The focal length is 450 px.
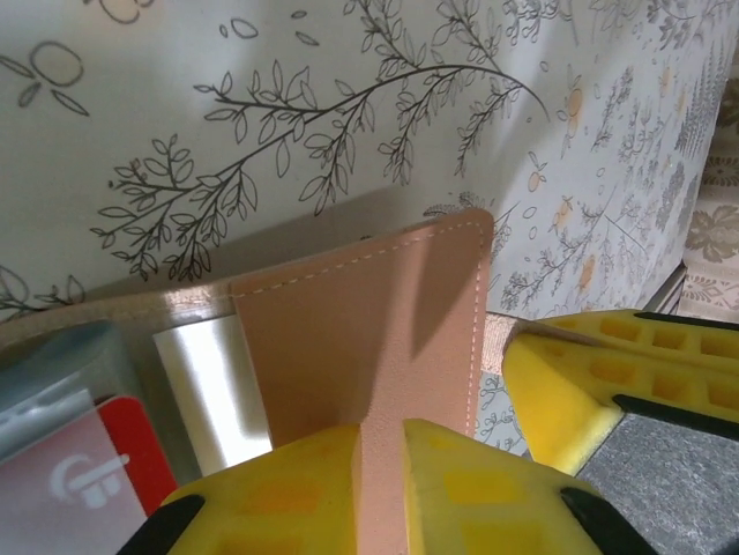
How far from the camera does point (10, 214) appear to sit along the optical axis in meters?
0.06

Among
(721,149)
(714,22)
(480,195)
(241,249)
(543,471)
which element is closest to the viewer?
(543,471)

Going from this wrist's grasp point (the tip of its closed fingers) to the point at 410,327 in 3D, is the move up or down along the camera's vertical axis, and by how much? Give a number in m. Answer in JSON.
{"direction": "up", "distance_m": 0.024}

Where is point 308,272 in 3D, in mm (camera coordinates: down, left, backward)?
(-1, 11, -79)

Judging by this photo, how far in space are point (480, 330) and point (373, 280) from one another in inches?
1.53

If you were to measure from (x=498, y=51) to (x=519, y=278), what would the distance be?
0.09m

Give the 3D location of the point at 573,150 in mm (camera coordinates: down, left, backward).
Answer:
(-57, -89, -200)

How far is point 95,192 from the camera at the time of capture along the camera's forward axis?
6.9 centimetres

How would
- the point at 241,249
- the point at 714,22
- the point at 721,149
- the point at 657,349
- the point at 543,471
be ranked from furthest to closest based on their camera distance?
1. the point at 721,149
2. the point at 714,22
3. the point at 657,349
4. the point at 241,249
5. the point at 543,471

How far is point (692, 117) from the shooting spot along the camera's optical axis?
1.179 ft

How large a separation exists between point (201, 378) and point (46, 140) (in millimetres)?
44

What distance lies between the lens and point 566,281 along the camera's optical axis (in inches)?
9.34

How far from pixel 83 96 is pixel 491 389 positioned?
183 mm

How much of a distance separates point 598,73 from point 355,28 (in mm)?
150

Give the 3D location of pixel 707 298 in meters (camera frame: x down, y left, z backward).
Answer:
(0.025, -0.408, -0.544)

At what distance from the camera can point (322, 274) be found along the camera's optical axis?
0.264 feet

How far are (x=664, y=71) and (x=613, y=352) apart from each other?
0.786 ft

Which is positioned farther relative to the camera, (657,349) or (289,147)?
(657,349)

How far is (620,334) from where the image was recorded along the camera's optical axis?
0.13 meters

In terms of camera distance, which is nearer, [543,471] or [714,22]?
[543,471]

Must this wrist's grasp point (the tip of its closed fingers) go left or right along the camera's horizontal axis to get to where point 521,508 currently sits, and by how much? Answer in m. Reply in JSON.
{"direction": "right", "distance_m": 0.018}

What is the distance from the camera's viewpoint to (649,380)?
0.11 m

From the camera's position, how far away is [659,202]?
0.35 meters

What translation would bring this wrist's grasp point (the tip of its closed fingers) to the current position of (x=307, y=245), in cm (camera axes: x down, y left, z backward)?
(-4.2, 1.7, -0.9)

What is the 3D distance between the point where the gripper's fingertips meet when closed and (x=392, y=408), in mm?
10

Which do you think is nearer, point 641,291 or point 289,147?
point 289,147

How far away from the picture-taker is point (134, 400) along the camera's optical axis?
64 mm
